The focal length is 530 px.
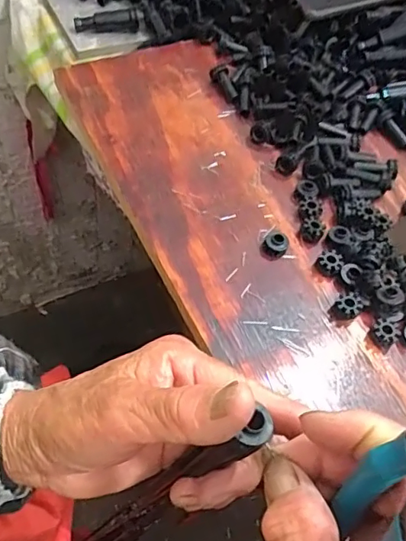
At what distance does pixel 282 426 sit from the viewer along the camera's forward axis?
220 millimetres

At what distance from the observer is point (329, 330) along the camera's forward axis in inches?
15.16

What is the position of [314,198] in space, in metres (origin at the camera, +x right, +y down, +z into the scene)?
(0.092, -0.059, 0.449)

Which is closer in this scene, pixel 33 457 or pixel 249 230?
pixel 33 457

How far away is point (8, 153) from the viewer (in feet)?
2.84

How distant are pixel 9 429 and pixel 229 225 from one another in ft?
0.82

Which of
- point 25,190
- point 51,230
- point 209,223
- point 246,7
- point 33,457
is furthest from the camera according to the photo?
point 51,230

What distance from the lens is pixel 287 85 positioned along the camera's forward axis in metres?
0.50

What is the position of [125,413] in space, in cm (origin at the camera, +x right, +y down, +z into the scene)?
(-3.1, 5.7, 20.6)

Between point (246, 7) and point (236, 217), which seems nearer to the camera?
point (236, 217)

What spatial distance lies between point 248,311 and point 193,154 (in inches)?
6.44

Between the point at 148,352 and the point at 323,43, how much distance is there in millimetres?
442

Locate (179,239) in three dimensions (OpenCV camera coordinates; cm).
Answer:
(-1.9, -2.4, 41.5)

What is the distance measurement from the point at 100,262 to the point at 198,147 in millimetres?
808

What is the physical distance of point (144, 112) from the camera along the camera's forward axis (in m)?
0.50

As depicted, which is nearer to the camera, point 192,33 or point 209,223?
point 209,223

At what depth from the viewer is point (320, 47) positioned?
0.56m

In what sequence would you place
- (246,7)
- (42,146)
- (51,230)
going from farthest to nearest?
(51,230), (42,146), (246,7)

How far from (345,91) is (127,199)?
24.6 centimetres

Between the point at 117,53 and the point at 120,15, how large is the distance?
48 millimetres

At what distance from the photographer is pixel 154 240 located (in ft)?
1.36

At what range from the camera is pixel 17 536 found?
1.429 ft

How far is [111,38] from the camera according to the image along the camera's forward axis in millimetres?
577
